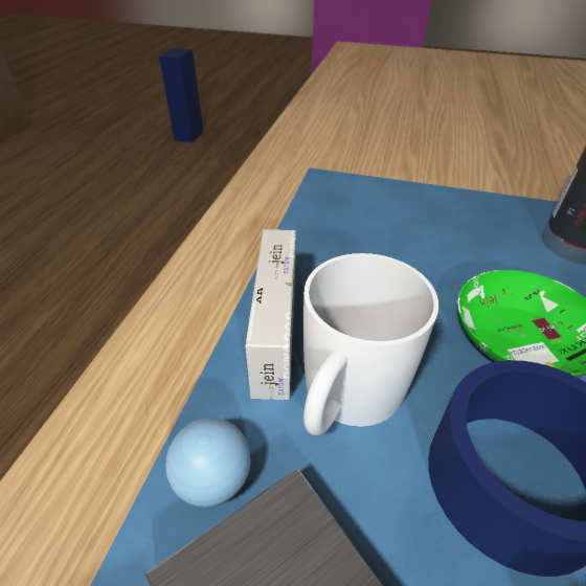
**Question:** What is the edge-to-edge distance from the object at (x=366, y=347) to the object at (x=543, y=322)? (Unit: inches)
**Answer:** ~1.8 inches

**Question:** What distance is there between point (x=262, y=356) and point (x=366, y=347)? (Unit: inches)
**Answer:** ~2.6 inches

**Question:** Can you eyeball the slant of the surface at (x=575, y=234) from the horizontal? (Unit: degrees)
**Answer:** ~90°

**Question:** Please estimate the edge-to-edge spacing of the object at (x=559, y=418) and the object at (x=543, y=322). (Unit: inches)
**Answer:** ~0.6 inches

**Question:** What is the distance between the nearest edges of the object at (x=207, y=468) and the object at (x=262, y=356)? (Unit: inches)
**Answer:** ~1.3 inches

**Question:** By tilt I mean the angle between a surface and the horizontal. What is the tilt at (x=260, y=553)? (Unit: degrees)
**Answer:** ~0°

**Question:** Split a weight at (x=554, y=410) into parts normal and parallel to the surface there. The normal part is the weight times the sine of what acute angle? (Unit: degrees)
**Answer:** ~0°

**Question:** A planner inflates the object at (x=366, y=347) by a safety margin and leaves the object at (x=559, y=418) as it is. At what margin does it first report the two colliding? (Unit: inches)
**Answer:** ~0.9 inches

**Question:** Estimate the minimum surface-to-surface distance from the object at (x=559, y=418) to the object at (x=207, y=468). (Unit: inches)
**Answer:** ~3.9 inches

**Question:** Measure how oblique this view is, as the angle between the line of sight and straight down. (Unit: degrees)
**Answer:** ~47°

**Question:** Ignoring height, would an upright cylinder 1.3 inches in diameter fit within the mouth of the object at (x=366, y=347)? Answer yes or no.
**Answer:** yes

